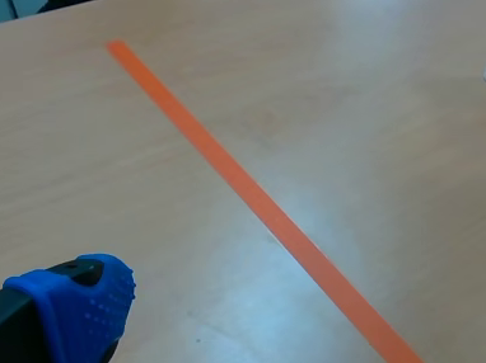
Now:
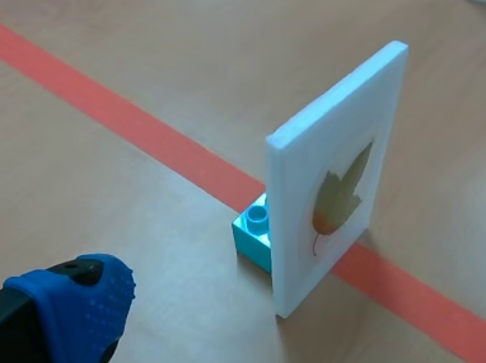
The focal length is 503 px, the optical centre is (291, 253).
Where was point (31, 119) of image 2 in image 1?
[215, 202]
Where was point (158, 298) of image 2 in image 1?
[267, 335]
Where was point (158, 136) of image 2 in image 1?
[290, 232]
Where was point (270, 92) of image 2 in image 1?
[369, 218]
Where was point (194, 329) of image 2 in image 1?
[283, 360]
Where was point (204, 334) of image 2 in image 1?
out of view
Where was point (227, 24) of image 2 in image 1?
[352, 163]
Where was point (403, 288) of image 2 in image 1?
out of view
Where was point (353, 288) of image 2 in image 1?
out of view
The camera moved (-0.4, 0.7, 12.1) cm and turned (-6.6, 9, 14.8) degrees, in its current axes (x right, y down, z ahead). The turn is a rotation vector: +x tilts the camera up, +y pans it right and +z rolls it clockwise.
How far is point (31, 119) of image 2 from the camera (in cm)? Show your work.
In image 1: (215, 202)
Lens distortion: small
Without the rotation = (215, 202) rotated by (6.6, -9, -14.8) degrees = (111, 173)
Shift in x = 111 − 31 = 80 px
Pixels from centre = 111 − 291 = -180 px
Depth = (focal length × move right − pixels from centre × move ahead) / shift = (503 × (-0.4) − (-180) × 12.1) / 80 = (-201.2 − (-2178)) / 80 = 1976.8 / 80 = 24.7 cm
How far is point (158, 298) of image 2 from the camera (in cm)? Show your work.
In image 1: (267, 335)
Lens distortion: small
Without the rotation = (267, 335) rotated by (6.6, -9, -14.8) degrees = (203, 291)
Shift in x = 203 − 158 = 45 px
Pixels from centre = 203 − 291 = -88 px
Depth = (focal length × move right − pixels from centre × move ahead) / shift = (503 × (-0.4) − (-88) × 12.1) / 45 = (-201.2 − (-1064.8)) / 45 = 863.6 / 45 = 19.2 cm
